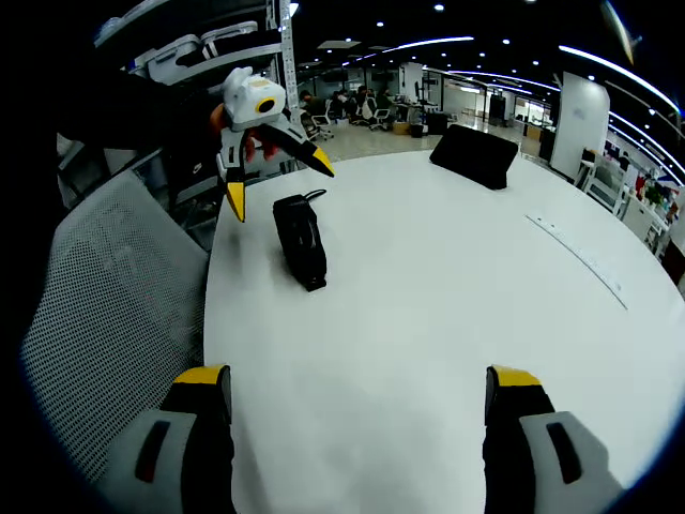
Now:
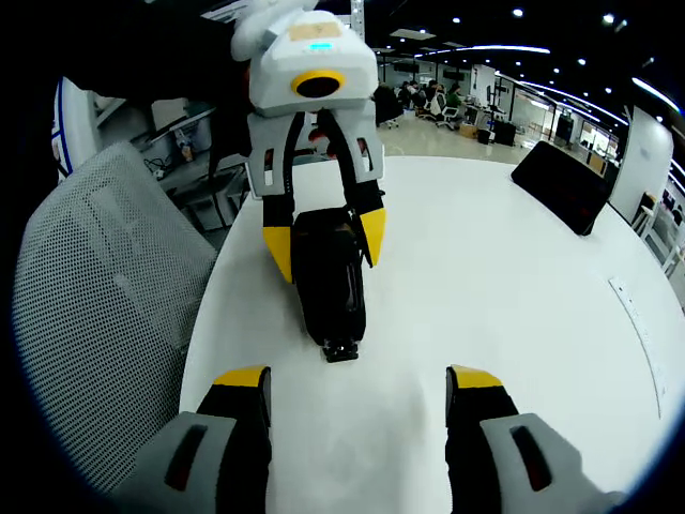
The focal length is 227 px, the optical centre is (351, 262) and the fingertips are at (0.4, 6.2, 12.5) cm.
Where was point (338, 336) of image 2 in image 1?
[311, 274]
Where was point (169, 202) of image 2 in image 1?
[167, 216]
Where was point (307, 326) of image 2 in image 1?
[289, 266]
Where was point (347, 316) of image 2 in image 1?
[312, 255]
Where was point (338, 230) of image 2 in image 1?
[297, 203]
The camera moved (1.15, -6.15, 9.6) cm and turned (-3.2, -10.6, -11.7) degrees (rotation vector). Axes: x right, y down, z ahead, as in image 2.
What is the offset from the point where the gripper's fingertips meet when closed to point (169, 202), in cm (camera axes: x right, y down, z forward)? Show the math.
In image 1: (167, 216)
Lens distortion: significant, but it mostly cancels in the depth
Corrected for the turn = (167, 216) rotated by (3.2, 10.6, 11.7) degrees = (238, 180)
Shift in x = 238 - 169 = 69 px
Pixels from centre = 238 - 351 = -113 px
Depth = (focal length * move right - pixels from centre * move ahead) / shift = (227 * 1.15 - (-113) * 9.6) / 69 = (261.05 - (-1084.8)) / 69 = 1345.85 / 69 = 19.5 cm
Right of the camera ≈ -21.1 cm
Down from the camera ≈ -6.9 cm
From the fingertips = (right, down, depth) - fingertips = (-21.1, -6.9, 19.5) - (0.4, 6.2, 12.5) = (-21.5, -13.1, 7.0) cm
Would closing now pinch that exact spot? no
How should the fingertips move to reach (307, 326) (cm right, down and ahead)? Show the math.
In image 1: (289, 266)
Lens distortion: small
Corrected for the turn = (289, 266) rotated by (3.2, 10.6, 11.7) degrees = (334, 245)
Shift in y = 245 - 326 = -81 px
Pixels from centre = 245 - 262 = -17 px
Depth = (focal length * move down - pixels from centre * move ahead) / shift = (227 * (-6.15) - (-17) * 9.6) / (-81) = (-1396.05 - (-163.2)) / (-81) = -1232.85 / (-81) = 15.2 cm
Right of the camera = (x - centre x) * depth / focal length = (307 - 351) * 15.2 / 227 = -2.9 cm
Down from the camera = (y - centre y) * depth / focal length = (326 - 262) * 15.2 / 227 = 4.3 cm
From the fingertips = (right, down, depth) - fingertips = (-2.9, 4.3, 15.2) - (0.4, 6.2, 12.5) = (-3.3, -1.9, 2.7) cm
Would closing now pinch that exact spot? no
